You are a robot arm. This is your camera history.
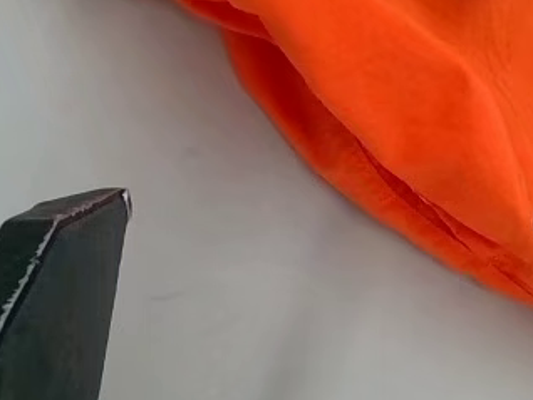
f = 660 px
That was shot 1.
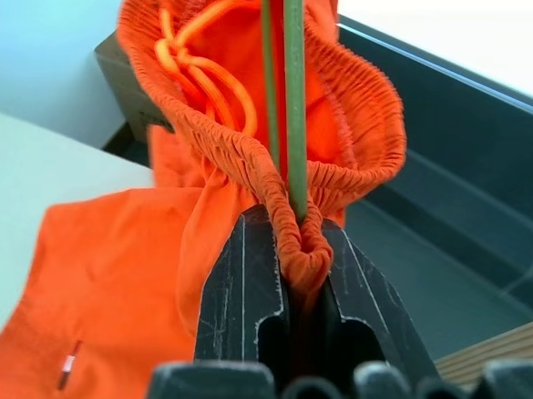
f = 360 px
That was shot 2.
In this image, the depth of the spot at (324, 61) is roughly 5in.
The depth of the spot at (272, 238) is 3in.
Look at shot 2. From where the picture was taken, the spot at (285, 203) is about 3in away.
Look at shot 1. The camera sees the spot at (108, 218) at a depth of 4in.
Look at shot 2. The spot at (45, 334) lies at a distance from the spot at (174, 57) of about 9in.
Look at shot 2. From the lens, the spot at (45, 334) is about 10in away.
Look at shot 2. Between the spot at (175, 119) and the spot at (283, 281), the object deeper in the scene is the spot at (175, 119).
